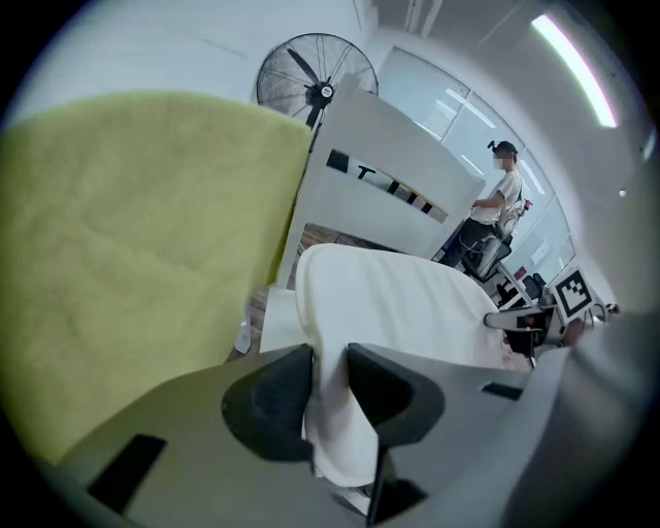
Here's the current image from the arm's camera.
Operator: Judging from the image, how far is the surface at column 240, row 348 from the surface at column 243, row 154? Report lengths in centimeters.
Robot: 76.9 centimeters
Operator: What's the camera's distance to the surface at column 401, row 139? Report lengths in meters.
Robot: 0.192 meters
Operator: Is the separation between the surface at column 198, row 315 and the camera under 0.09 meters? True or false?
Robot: False
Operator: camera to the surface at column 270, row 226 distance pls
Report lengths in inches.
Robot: 8.5 inches
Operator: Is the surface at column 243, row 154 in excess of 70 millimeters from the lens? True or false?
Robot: True
